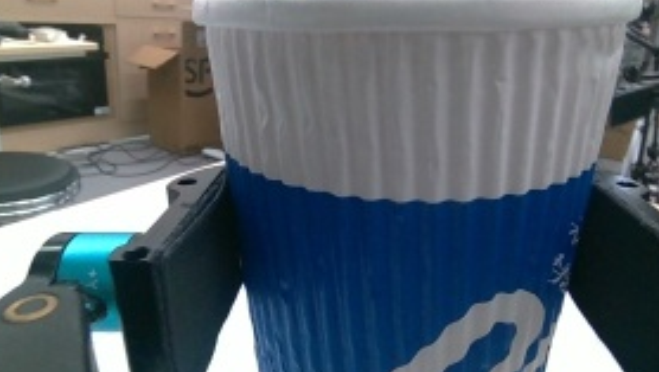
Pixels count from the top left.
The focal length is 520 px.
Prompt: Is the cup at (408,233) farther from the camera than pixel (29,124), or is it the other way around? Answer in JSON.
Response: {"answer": "pixel (29,124)"}

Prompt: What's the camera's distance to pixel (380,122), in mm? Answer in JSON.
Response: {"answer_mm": 63}

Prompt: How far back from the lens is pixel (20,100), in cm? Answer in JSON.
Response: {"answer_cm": 241.2}

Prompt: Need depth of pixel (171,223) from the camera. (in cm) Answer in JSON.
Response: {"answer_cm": 7.8}

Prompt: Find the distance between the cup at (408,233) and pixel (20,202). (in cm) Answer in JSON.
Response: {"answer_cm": 113.6}

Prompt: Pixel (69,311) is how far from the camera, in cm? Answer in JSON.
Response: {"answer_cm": 6.5}

